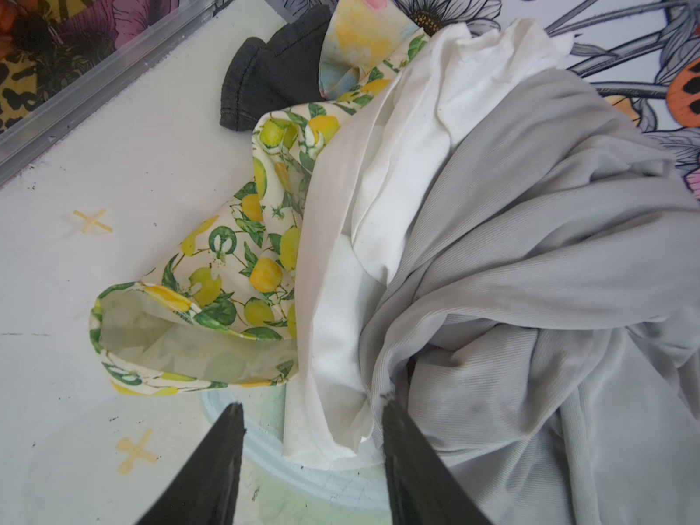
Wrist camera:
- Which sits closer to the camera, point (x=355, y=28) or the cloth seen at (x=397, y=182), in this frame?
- The cloth seen at (x=397, y=182), it seems.
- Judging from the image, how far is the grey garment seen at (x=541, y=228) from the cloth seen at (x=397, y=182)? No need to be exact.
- They're about 79 millimeters apart.
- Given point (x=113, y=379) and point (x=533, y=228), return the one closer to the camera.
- That's point (x=113, y=379).
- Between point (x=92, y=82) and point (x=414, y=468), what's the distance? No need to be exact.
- Looks like 337 millimeters.
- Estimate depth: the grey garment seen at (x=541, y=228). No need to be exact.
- The grey garment seen at (x=541, y=228) sits about 169 millimeters away.
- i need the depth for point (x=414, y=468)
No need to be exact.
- I'd estimate 72 millimeters.
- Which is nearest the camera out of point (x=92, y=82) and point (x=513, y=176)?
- The closer one is point (x=513, y=176).
